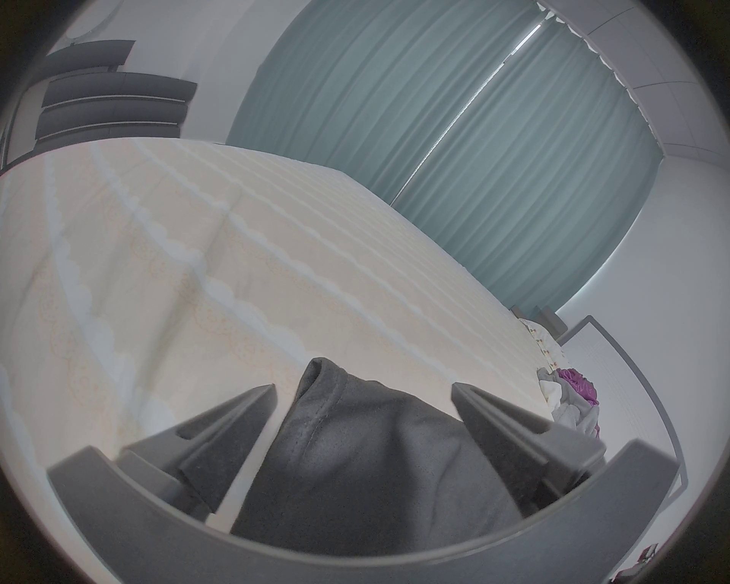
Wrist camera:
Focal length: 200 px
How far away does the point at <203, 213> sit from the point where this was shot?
Roughly 0.146 m from the viewpoint.
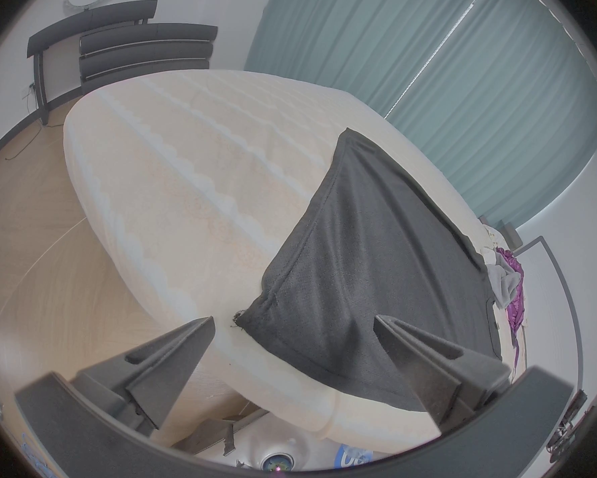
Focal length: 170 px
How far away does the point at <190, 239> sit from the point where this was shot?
Roughly 0.112 m from the viewpoint.
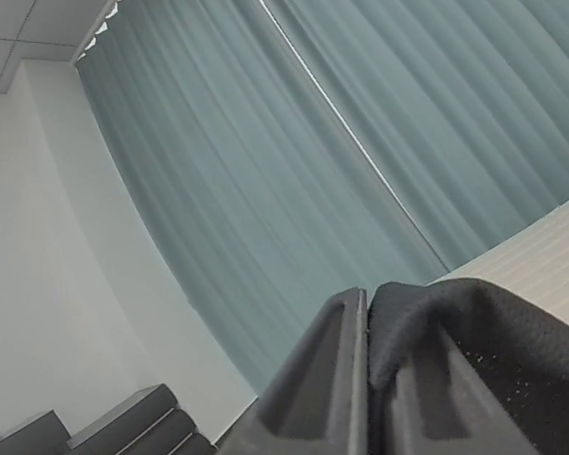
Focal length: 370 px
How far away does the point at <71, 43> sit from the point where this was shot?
Roughly 2.516 m from the viewpoint.
